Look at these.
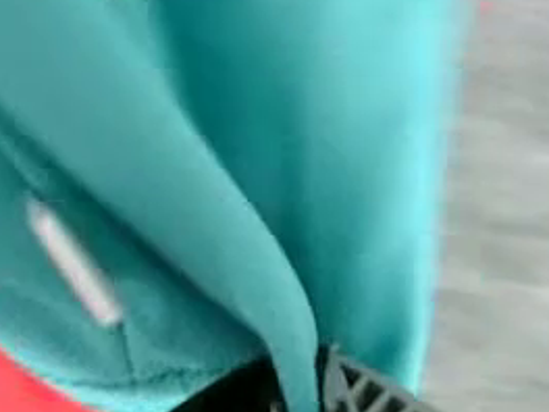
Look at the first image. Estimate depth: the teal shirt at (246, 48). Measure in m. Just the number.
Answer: 0.131
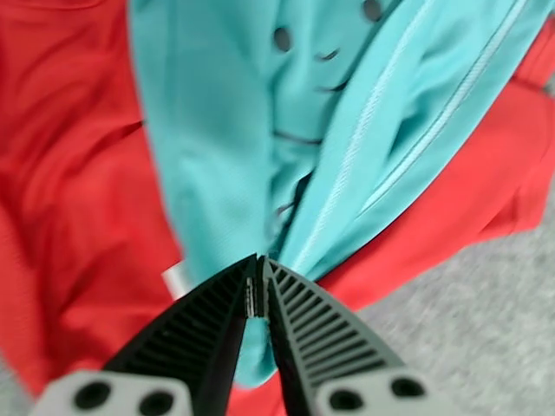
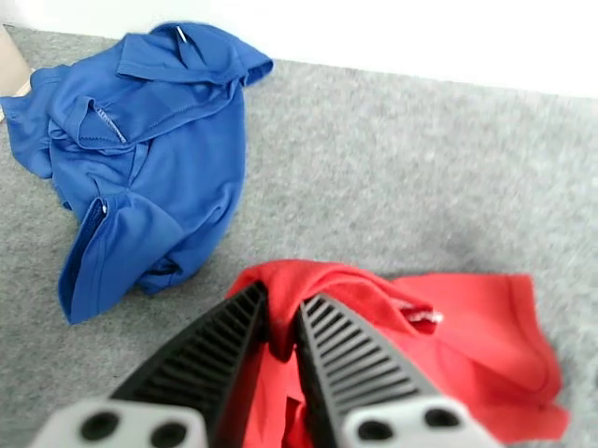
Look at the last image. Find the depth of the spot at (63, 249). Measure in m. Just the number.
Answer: 0.353
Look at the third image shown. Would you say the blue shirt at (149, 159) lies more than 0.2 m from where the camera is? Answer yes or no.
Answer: Yes.
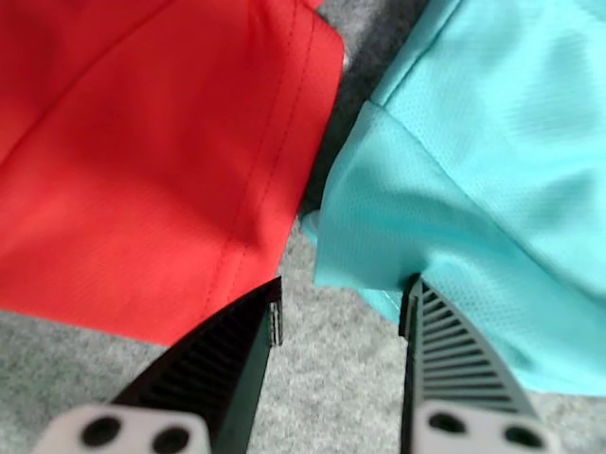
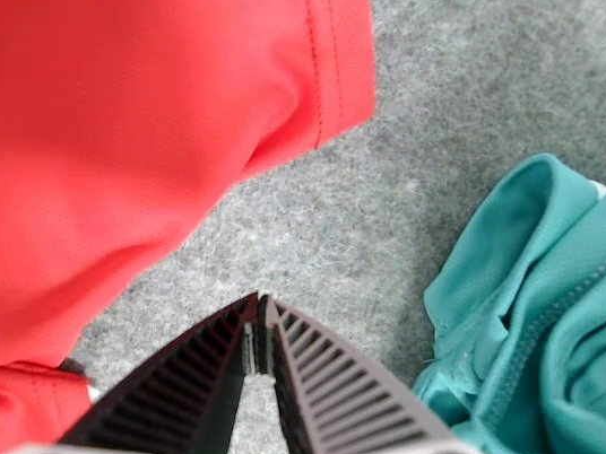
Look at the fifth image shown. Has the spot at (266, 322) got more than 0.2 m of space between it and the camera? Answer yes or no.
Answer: No.
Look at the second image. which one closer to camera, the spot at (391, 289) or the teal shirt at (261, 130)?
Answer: teal shirt at (261, 130)
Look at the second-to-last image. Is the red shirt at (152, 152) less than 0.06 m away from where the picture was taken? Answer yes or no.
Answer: No.
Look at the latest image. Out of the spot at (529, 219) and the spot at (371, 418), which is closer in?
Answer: spot at (371, 418)
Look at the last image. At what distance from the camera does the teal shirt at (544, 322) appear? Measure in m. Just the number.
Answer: 0.155
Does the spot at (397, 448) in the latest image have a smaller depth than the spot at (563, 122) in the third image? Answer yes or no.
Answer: Yes.
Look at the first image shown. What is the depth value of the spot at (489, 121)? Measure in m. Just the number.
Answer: 0.146
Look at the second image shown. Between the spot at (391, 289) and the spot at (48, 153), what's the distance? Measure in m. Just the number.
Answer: 0.185
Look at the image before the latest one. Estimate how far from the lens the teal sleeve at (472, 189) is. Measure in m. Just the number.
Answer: 0.139
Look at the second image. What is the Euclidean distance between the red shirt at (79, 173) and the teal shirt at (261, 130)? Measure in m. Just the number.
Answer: 0.091
